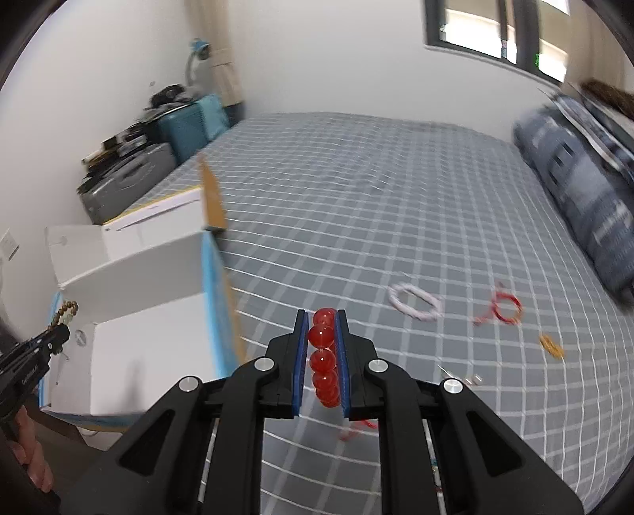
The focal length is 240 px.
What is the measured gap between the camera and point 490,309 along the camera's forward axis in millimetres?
326

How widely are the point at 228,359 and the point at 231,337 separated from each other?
0.186ft

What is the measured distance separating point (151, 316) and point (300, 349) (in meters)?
0.40

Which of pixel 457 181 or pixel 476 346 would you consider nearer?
pixel 476 346

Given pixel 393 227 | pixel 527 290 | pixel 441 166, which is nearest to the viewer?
pixel 527 290

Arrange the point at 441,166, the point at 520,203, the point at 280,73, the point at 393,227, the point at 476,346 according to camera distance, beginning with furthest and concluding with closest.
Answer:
the point at 280,73, the point at 441,166, the point at 520,203, the point at 393,227, the point at 476,346

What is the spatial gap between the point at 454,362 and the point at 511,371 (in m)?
0.10

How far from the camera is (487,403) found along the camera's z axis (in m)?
0.22

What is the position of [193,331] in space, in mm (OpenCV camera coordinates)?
(-204, 114, 332)

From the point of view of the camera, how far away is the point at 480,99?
2.458 ft

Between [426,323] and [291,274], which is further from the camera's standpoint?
[291,274]

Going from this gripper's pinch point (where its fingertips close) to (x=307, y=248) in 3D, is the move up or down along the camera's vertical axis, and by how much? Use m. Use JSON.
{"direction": "up", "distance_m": 0.055}

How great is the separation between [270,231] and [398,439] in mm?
492

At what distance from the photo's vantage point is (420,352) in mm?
292

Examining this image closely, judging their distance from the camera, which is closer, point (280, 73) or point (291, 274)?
point (291, 274)

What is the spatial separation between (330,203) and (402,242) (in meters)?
0.21

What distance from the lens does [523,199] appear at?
579 mm

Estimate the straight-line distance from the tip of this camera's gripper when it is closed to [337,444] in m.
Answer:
0.19

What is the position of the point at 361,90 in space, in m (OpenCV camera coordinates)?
(0.178, -0.784, 0.938)

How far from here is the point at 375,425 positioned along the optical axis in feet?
0.75

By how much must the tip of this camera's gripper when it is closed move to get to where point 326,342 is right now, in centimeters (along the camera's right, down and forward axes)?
(0.0, 0.5, -1.4)

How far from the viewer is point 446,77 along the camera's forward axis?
2.454 feet

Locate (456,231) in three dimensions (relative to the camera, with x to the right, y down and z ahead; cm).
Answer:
(29.5, -5.9, 48.5)

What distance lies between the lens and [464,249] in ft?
1.45

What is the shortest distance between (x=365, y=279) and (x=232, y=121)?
1264 millimetres

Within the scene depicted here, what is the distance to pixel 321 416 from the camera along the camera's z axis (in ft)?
0.80

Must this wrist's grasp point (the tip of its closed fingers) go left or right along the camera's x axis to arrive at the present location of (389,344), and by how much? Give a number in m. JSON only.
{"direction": "right", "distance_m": 0.088}
